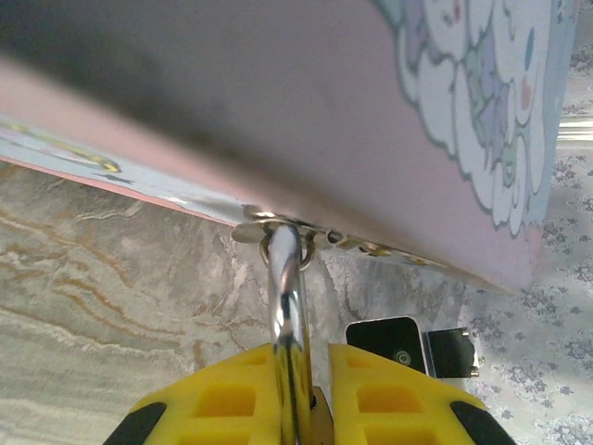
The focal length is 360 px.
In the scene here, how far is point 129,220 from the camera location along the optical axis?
0.094 m

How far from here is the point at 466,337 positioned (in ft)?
0.608

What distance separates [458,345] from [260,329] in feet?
0.340

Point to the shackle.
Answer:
[287, 297]

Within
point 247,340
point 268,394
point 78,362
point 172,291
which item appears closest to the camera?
point 268,394

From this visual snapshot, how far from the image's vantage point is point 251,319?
5.51 inches

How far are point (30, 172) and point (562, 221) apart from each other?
27.82 inches

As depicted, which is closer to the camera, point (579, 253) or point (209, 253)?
point (209, 253)

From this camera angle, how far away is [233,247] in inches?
5.00

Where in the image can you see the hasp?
[278, 224]

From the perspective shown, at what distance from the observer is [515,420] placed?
1.708 ft

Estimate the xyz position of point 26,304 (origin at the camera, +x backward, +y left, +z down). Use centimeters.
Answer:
(-7.7, 5.9, 1.7)

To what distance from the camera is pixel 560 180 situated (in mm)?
613

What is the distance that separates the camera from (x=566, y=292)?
1.805 ft

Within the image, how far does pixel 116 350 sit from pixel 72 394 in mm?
13

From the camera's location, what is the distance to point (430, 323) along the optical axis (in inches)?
15.10

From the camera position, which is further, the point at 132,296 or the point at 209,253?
the point at 209,253

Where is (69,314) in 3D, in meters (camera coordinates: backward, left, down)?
(-0.085, 0.055, 0.022)

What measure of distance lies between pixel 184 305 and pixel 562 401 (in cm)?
60.5
